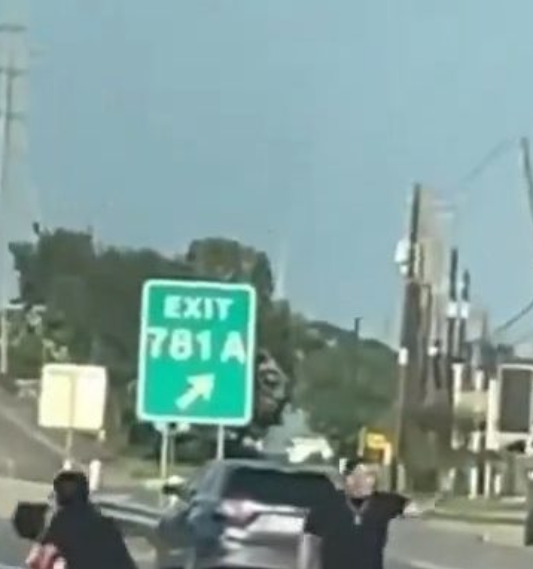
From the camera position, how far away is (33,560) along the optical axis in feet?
72.0

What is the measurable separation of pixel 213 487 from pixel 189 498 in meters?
0.58

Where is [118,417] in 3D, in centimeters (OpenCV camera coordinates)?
(-363, 326, 7884)

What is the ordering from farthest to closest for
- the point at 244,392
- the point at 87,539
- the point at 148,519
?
the point at 148,519 → the point at 244,392 → the point at 87,539

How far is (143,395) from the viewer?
3078cm

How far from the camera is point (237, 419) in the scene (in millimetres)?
30883

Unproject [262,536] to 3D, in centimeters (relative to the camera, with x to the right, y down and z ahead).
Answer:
(-4, 267, 3408)

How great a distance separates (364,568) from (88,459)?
188ft

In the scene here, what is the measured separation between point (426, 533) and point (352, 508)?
46.2 metres

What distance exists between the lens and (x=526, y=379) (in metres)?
73.4

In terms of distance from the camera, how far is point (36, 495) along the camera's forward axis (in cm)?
5904

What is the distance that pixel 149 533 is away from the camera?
4184 centimetres

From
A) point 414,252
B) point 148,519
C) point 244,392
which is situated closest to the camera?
point 244,392

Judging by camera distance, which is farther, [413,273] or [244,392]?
[413,273]

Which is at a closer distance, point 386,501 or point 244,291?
point 386,501

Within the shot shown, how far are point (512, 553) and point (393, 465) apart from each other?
529 inches

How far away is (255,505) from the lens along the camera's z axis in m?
34.2

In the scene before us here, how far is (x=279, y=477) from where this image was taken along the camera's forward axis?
34506mm

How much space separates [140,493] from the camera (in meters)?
70.1

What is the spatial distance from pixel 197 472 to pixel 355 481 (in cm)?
1519

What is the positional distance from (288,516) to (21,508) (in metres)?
9.32

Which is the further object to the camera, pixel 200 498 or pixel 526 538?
pixel 526 538

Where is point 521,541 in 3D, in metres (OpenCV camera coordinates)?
(5.00, 5.03, 63.37)
